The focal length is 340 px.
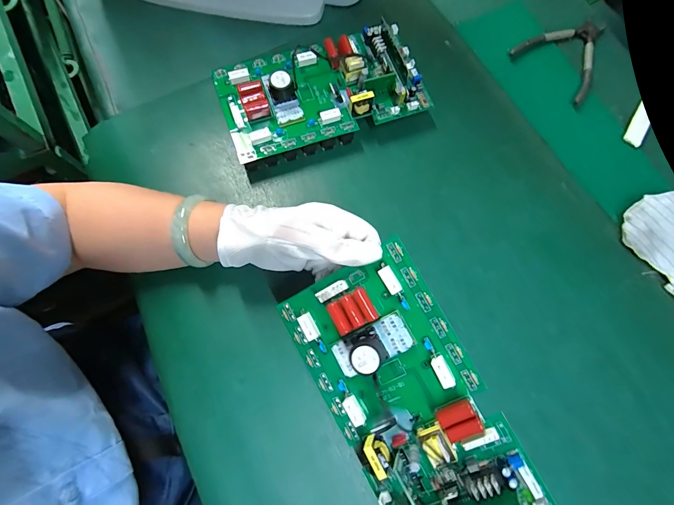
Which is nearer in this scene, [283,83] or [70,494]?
[70,494]

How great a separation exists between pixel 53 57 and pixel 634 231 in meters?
0.86

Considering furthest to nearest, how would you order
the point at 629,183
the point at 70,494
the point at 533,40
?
the point at 533,40 > the point at 629,183 > the point at 70,494

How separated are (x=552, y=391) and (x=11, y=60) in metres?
0.71

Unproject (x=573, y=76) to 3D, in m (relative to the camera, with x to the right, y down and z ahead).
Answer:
(0.307, -0.229, 0.440)

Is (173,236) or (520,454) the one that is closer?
(520,454)

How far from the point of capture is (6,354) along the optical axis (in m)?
0.24

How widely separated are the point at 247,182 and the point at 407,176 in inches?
7.42

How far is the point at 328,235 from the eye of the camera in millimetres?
276

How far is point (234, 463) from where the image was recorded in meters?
0.31

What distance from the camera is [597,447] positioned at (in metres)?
0.33

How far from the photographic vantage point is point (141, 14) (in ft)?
1.48

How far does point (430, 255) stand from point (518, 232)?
105 mm

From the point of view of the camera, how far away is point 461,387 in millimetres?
265

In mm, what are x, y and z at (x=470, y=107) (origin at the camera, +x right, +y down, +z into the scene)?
(169, -183, 430)

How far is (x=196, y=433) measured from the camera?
31.6 centimetres

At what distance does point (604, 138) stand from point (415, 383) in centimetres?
39.4

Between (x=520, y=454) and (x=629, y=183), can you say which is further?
(x=629, y=183)

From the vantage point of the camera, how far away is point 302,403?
0.33 metres

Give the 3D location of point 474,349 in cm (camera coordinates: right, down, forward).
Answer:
(14.1, 10.0, 34.9)

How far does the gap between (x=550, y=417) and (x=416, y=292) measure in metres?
0.21

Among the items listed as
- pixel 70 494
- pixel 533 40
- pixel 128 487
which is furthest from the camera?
pixel 533 40

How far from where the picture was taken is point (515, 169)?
0.41 metres
